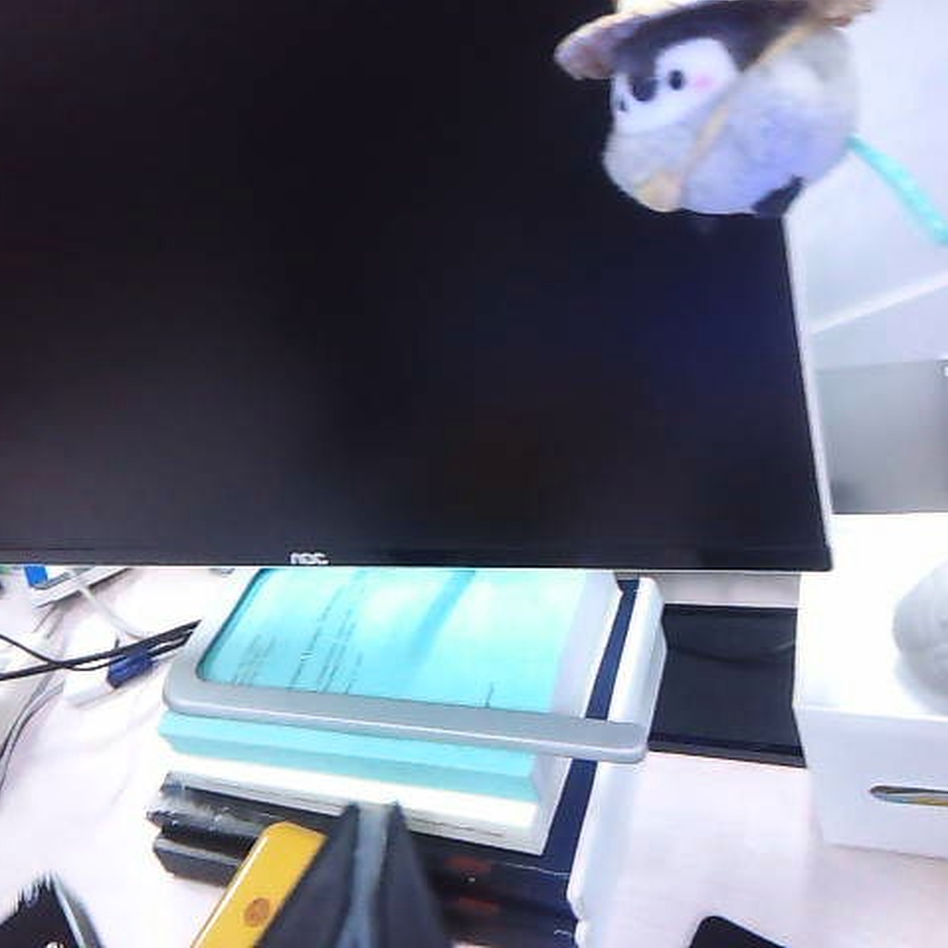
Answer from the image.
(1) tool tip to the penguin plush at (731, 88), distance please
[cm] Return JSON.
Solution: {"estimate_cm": 17.9}
